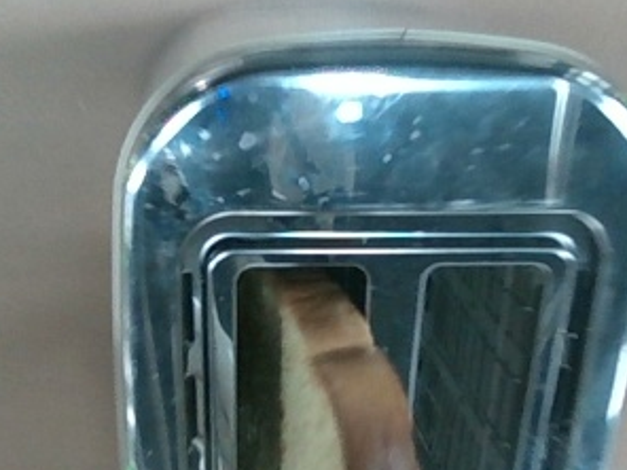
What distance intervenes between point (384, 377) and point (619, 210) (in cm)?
8.2

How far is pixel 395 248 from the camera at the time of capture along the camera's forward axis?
223 mm

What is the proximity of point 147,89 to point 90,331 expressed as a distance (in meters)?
0.125

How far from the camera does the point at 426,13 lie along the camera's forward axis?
39.1 cm

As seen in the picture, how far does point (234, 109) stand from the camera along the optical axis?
209mm

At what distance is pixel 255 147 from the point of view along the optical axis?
0.211 meters

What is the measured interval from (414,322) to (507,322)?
0.144 feet

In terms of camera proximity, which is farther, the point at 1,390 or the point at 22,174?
the point at 1,390

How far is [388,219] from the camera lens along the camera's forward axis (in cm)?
21.9

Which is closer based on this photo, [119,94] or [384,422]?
[384,422]

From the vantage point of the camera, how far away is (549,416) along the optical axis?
252mm

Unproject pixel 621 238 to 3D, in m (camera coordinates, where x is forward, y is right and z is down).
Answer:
(0.231, 0.086, 0.001)

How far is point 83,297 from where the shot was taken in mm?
408

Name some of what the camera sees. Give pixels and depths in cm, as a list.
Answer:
- bread (329, 460): 20.5 cm
- toaster (373, 119): 21.3 cm

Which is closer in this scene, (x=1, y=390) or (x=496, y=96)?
(x=496, y=96)

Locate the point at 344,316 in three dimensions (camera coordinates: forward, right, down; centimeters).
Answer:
(22.4, 0.8, 2.3)

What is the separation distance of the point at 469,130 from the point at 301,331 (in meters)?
0.068

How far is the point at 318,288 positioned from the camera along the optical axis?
0.771ft
